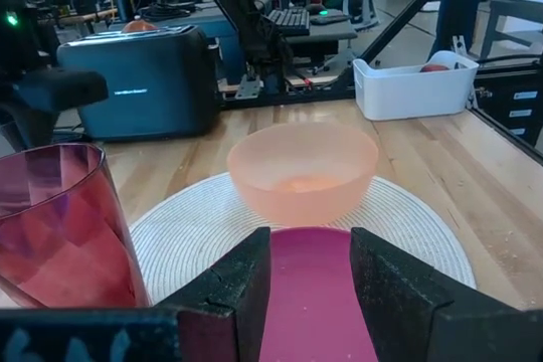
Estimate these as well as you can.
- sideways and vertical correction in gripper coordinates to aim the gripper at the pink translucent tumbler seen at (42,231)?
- Left: 13.6 cm, down: 2.6 cm
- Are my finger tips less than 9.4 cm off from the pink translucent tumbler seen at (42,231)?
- No
